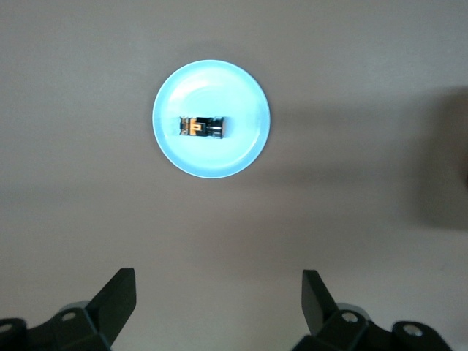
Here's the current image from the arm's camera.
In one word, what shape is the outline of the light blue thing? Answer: Round
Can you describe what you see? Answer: A small black and orange item sits on a light blue plate on a plain grey surface, with my two black gripper fingers at the bottom and a dark shadow on the right.
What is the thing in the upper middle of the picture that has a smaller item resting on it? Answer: It's a plate or shallow dish.
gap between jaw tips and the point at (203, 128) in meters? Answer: 0.304
